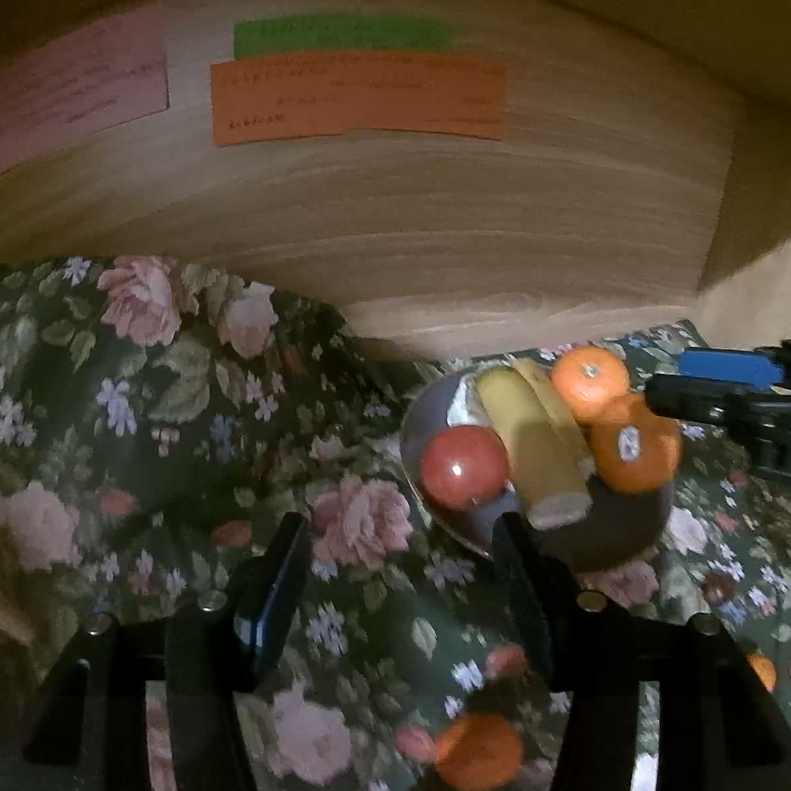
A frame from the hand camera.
[request] Bucketing x into two bins where bin 0 is the right half, which does the part of the floral cloth located at (x=130, y=418) fall in, column 1 or column 0?
[reply] column 1
[request] Suppose the image is cut in two down the middle and only the right piece is saved. Is the part of the floral cloth located at (x=130, y=418) in the saved piece?
[reply] no
